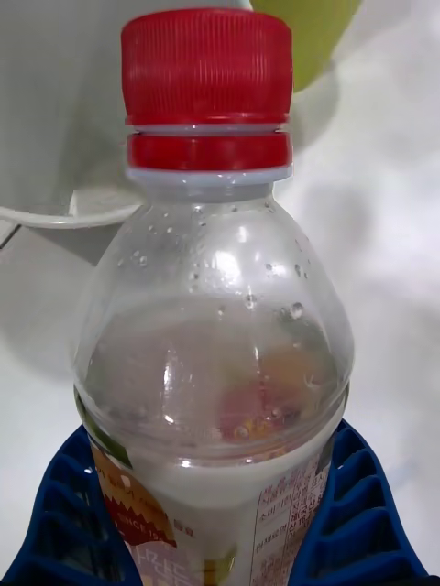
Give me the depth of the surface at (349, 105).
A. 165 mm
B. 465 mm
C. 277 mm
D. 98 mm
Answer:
B
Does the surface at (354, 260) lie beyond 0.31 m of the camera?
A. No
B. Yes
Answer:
B
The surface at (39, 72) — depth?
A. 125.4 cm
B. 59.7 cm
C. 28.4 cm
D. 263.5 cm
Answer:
C
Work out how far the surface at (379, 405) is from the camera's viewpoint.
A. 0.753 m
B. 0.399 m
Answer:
B
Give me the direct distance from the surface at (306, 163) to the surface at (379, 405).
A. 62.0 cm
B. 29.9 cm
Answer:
B
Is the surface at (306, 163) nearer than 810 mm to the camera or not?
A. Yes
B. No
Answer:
A
